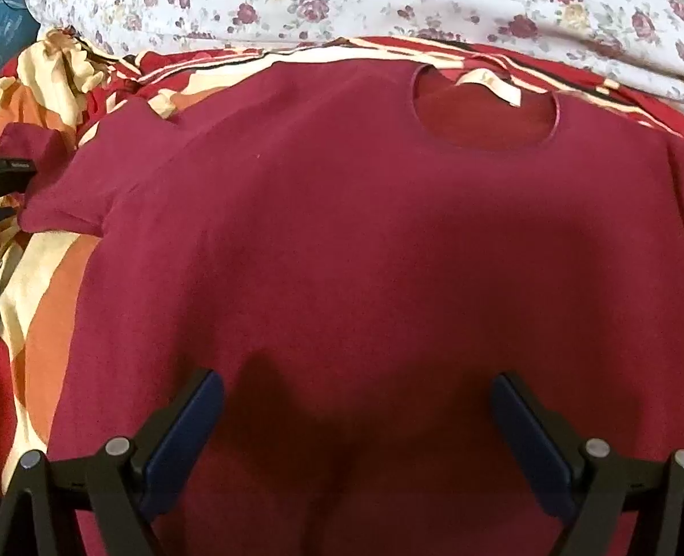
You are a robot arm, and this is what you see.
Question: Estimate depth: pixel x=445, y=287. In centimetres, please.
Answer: 13.1

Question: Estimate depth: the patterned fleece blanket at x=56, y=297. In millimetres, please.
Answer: 181

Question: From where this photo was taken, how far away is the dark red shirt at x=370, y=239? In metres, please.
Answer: 0.145

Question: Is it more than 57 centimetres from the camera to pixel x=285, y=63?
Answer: nope

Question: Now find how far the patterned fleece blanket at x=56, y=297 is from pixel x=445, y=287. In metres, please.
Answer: 0.241

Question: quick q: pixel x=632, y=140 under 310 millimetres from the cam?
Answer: yep

